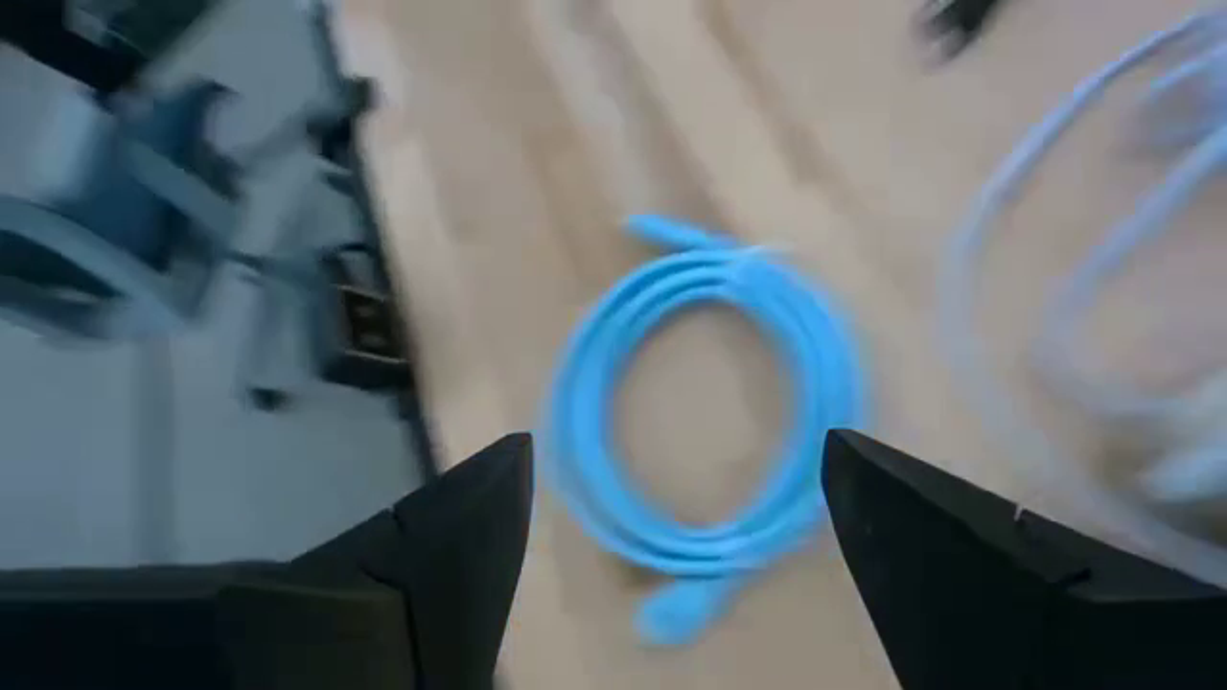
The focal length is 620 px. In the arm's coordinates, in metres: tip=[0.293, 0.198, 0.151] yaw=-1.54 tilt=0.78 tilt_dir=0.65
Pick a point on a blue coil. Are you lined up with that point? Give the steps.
Blue coil: at (700, 413)
Spot straight below the gripper: (841, 484)
Offset right in the picture ≈ -0.055 m
Offset up in the picture ≈ 0.031 m
Picture right, in the arm's axes = (cos(yaw), sin(yaw)) = (cos(-1.54), sin(-1.54)) = (0.031, -1.000)
Picture up, in the arm's axes = (-sin(yaw), cos(yaw)) = (1.000, 0.031)
Move = offset right × picture right + offset up × picture up = -0.055 × (0.031, -1.000) + 0.031 × (1.000, 0.031) = (0.029, 0.056) m
Target = tip + move = (0.293, 0.198) + (0.029, 0.056) = (0.322, 0.254) m
Length of the move = √(0.029² + 0.056²) = 0.063 m
Lined up (within 0.02 m)? 0.063 ≥ 0.02, so no
